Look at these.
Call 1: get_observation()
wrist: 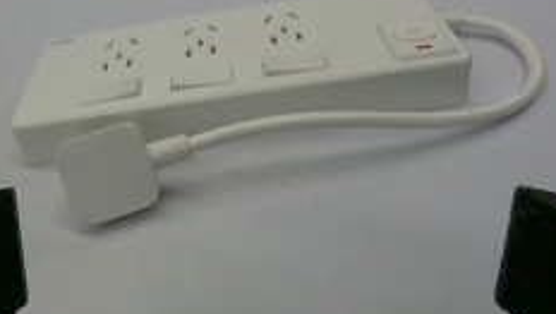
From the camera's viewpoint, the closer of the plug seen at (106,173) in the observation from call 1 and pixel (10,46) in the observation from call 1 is the plug seen at (106,173) in the observation from call 1.
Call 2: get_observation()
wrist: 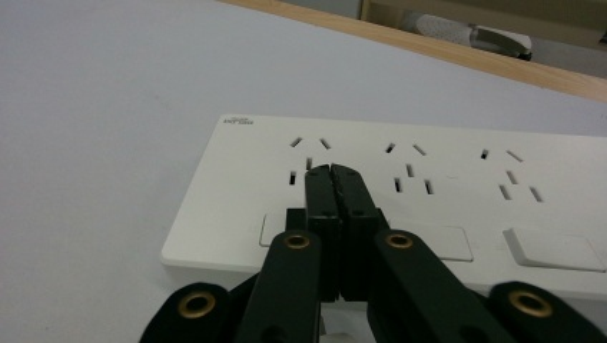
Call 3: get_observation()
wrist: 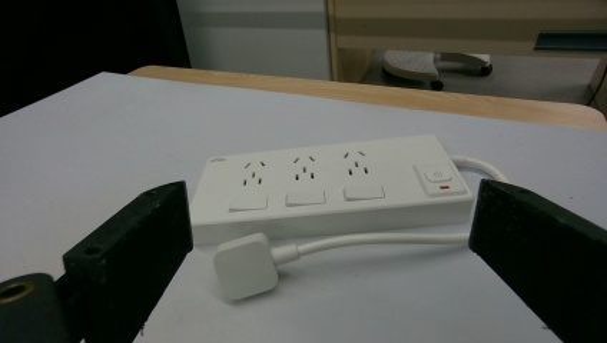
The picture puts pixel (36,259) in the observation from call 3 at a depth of 25.2 centimetres.
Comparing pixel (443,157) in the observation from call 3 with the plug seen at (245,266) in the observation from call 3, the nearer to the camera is the plug seen at (245,266) in the observation from call 3.
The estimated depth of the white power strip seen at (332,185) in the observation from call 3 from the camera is 24.5 centimetres.
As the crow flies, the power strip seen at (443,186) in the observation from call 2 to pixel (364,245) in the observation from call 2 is 6.9 centimetres.
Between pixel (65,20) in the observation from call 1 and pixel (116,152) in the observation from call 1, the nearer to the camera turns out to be pixel (116,152) in the observation from call 1.
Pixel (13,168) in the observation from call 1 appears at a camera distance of 24.3 centimetres.
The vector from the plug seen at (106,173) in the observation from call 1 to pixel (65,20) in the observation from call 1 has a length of 21.7 centimetres.
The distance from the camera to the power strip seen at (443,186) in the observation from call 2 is 12.8 centimetres.
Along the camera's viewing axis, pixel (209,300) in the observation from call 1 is 18.1 centimetres out.
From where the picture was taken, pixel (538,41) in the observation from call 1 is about 29.0 centimetres away.
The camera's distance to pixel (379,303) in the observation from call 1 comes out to 17.7 centimetres.
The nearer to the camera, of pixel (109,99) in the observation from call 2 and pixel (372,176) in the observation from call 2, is pixel (372,176) in the observation from call 2.
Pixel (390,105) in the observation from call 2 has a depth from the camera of 21.3 centimetres.
